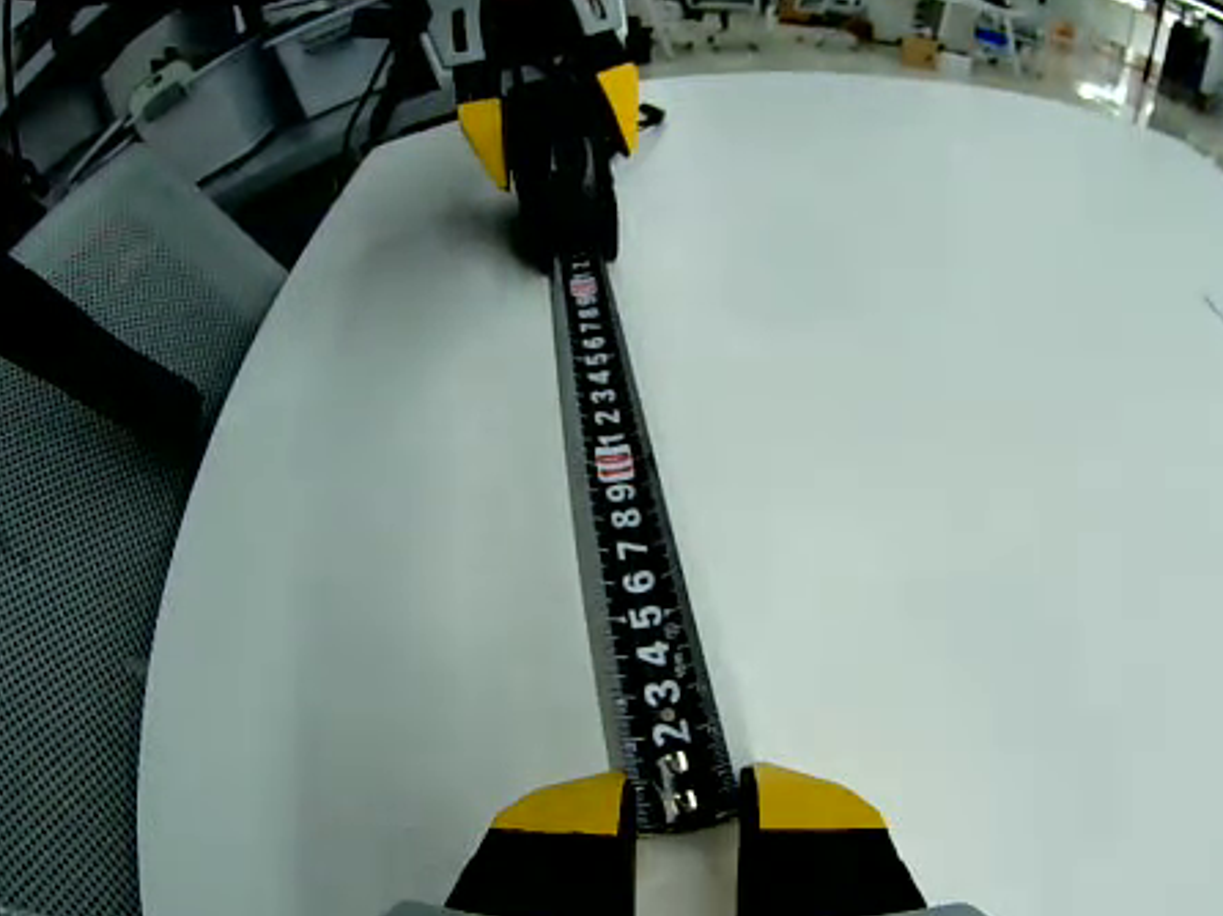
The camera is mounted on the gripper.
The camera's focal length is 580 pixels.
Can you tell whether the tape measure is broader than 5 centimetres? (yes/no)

No.

